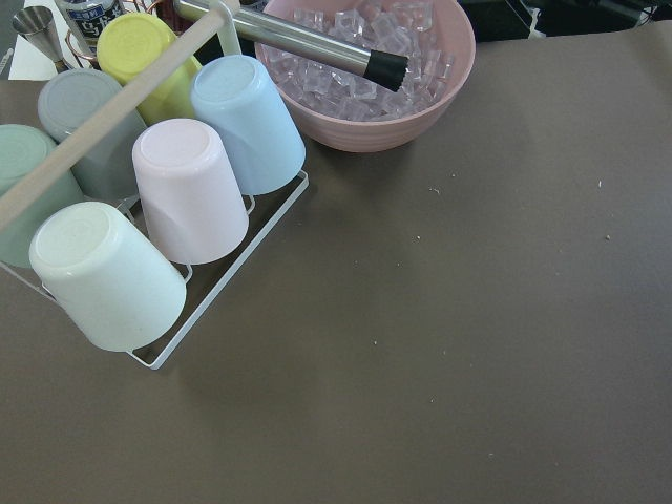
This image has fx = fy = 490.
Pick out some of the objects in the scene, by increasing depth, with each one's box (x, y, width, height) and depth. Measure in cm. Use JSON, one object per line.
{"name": "white cup", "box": [29, 202, 157, 150], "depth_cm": 29.0}
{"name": "white cup", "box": [132, 119, 117, 146], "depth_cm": 32.1}
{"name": "light blue cup", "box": [190, 55, 116, 140], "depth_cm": 32.3}
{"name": "yellow-green cup", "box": [97, 13, 105, 112], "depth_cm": 34.3}
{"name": "gray cup", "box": [38, 69, 108, 134], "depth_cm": 35.7}
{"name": "metal muddler", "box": [172, 0, 235, 91], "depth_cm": 43.7}
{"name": "white cup rack", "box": [0, 0, 309, 370], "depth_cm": 44.6}
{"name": "pink bowl", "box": [265, 0, 211, 152], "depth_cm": 46.8}
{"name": "metal jigger", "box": [13, 5, 57, 67], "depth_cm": 56.3}

